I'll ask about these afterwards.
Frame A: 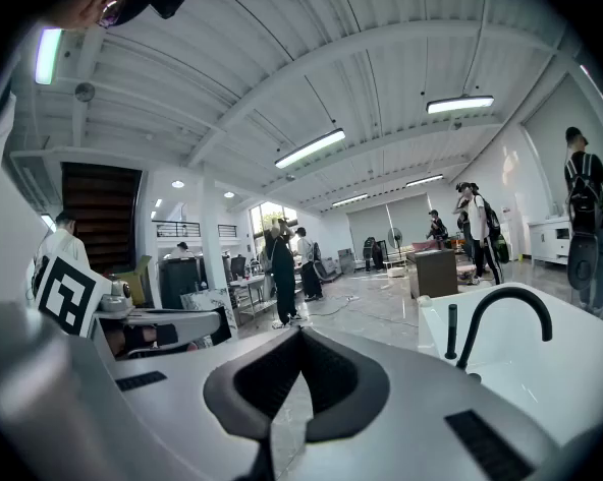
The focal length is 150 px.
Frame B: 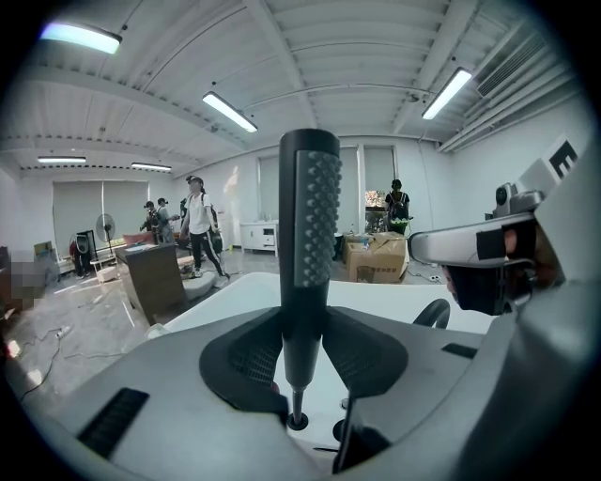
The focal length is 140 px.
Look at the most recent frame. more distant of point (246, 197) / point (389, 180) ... Point (246, 197)
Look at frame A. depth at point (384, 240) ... 6.4m
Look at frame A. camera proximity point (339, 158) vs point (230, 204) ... Point (339, 158)
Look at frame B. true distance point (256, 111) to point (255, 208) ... 3.6m
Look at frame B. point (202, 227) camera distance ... 2.5m
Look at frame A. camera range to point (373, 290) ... 4.5m
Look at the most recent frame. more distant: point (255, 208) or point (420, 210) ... Point (255, 208)
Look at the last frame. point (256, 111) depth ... 3.1m
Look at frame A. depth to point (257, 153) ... 3.6m
